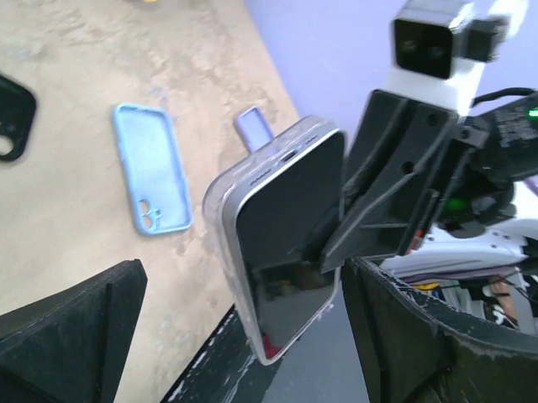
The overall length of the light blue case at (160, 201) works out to 15.4 cm.
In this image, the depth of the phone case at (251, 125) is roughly 60.5 cm.
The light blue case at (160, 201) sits 41.9 cm from the camera.
